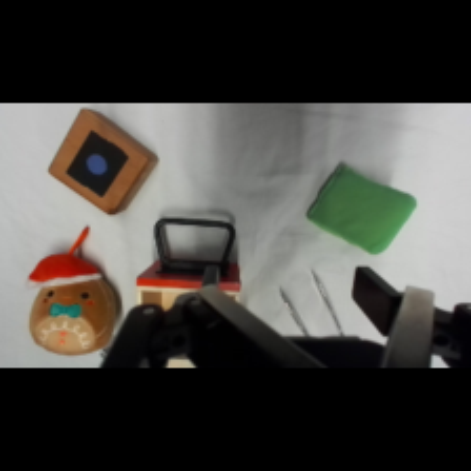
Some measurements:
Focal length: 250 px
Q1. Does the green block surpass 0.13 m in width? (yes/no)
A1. no

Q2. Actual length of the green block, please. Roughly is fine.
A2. 0.10 m

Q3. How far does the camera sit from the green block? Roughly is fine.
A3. 0.31 m

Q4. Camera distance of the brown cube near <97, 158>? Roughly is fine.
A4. 0.30 m

